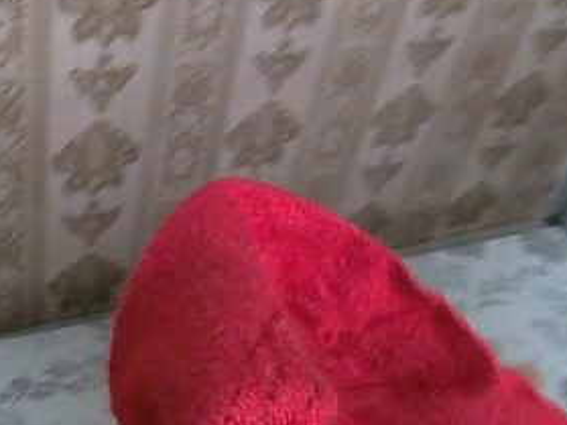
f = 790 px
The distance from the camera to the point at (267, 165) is 0.68 metres.
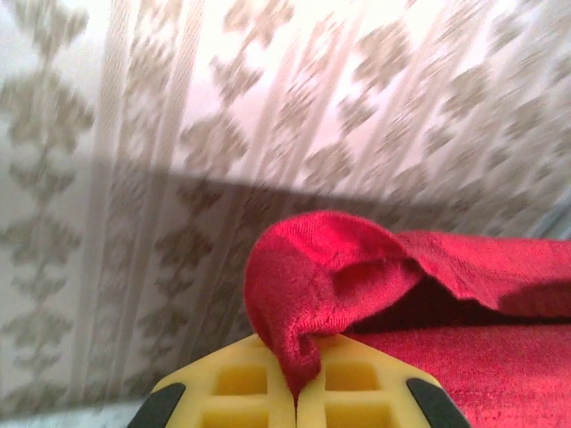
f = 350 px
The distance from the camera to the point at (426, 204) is 0.53 metres.
